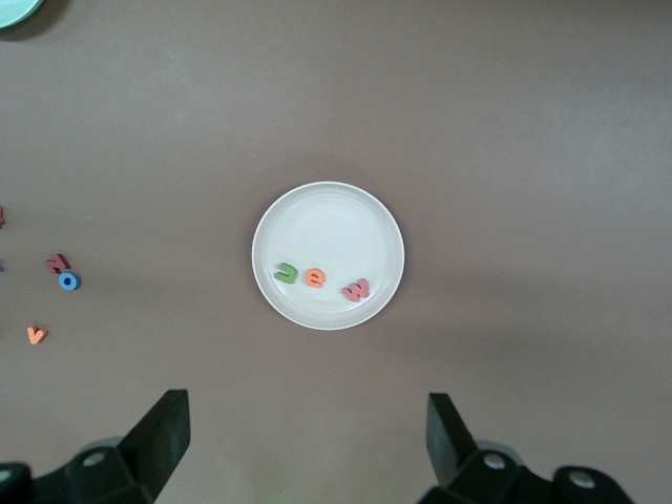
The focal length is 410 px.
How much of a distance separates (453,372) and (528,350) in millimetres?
110

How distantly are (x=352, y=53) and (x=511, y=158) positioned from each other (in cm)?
24.1

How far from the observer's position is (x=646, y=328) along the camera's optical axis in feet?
1.837

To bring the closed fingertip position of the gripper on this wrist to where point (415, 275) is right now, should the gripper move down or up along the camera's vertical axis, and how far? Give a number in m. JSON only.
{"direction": "up", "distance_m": 0.030}

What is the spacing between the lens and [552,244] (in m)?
0.541

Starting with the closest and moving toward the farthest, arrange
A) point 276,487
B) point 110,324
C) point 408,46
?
point 408,46, point 110,324, point 276,487

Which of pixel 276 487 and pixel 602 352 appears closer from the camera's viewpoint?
pixel 602 352

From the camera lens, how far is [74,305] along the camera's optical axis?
0.579 m

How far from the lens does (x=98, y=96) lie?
51.7 centimetres

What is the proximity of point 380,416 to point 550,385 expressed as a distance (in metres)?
0.250

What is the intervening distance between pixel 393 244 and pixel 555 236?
0.719ft

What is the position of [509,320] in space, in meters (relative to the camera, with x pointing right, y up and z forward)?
(0.238, -0.094, 0.564)

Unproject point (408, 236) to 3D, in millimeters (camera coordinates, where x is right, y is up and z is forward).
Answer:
(94, 23, 544)

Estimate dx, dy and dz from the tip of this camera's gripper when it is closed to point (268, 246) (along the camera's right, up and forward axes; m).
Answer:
(-0.082, 0.070, 0.375)

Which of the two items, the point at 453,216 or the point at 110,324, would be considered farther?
the point at 110,324

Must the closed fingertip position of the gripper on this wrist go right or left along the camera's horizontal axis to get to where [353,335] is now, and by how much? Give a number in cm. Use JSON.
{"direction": "right", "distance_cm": 3.2}

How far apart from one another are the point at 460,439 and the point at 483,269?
46.5 centimetres

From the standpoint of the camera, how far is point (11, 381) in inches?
23.88

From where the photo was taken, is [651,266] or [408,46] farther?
[651,266]

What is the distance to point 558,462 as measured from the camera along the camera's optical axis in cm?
60.6

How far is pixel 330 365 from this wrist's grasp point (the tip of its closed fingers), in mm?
435

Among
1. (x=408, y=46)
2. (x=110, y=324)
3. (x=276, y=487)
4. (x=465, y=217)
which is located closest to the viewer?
(x=408, y=46)

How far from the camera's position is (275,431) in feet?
2.009

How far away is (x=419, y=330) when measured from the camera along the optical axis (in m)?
0.570

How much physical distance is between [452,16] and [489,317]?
0.391 metres

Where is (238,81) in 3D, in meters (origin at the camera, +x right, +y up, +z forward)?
(-0.125, 0.217, 0.508)

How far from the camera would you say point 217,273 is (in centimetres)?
56.3
